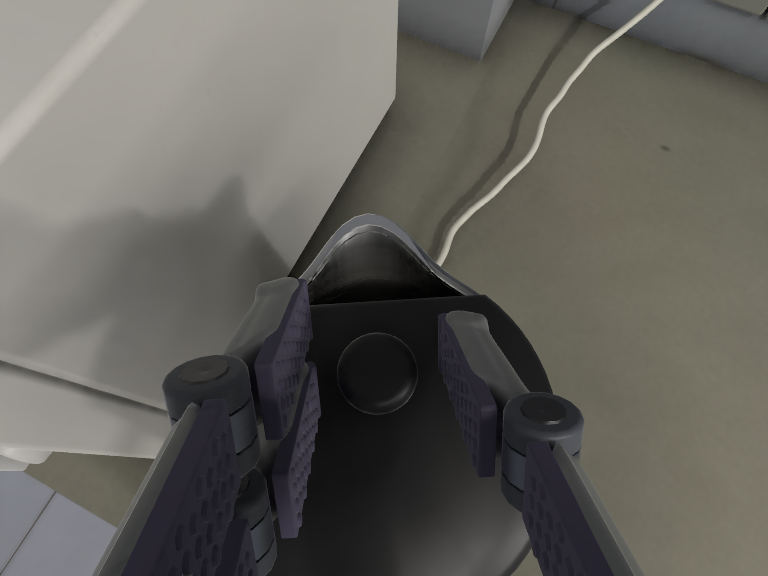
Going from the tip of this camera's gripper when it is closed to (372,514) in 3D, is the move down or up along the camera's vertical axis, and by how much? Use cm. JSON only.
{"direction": "down", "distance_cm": 4.4}

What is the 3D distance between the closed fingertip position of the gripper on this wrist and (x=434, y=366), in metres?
0.04

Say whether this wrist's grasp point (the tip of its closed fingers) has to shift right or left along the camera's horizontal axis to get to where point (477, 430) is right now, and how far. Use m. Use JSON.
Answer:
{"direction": "right", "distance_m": 0.021}

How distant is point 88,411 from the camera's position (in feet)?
0.77

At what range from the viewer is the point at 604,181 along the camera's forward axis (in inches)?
17.66

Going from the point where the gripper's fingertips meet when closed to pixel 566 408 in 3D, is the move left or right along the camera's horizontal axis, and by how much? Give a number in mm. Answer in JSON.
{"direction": "right", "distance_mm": 37}

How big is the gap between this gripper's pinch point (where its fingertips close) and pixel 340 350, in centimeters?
4.0

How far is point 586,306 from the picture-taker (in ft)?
1.34

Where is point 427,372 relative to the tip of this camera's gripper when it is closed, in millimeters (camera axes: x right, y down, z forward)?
(16, 5, 34)

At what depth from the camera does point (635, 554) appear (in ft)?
1.13

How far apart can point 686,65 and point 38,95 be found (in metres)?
0.55

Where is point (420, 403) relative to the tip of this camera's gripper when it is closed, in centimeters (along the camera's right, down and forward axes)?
(1.3, 1.4, 3.0)

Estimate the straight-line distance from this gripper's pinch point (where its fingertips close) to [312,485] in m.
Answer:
0.05

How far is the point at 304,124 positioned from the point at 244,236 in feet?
0.26

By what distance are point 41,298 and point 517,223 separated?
353mm

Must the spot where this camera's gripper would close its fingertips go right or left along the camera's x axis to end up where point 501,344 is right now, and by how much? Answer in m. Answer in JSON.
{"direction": "right", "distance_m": 0.041}

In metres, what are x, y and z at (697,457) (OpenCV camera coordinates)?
(0.229, 0.124, 0.367)

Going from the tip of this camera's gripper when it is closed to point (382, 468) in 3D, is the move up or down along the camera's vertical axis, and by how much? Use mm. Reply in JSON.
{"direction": "down", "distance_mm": 32}

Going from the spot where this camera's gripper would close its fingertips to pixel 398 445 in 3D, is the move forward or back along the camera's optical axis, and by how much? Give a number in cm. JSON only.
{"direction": "forward", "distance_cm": 2.5}

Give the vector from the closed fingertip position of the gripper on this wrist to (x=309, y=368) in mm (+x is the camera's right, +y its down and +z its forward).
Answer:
(-20, 0, 14)
